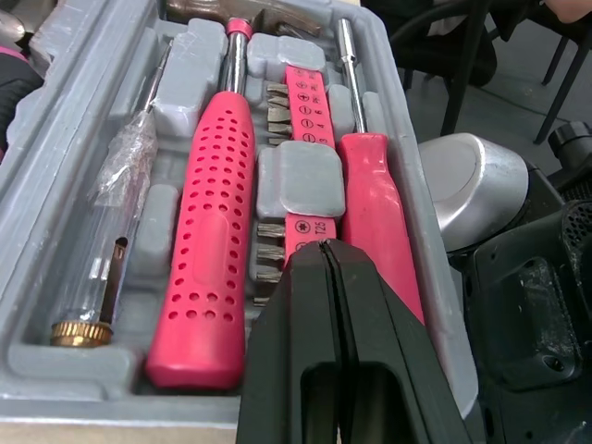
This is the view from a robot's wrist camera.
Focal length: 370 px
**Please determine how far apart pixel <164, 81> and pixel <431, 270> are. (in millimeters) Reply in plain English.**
~115mm

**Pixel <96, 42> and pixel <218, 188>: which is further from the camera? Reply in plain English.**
Pixel <96, 42> is the more distant one.

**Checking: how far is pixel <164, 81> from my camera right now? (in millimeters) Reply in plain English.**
134mm.

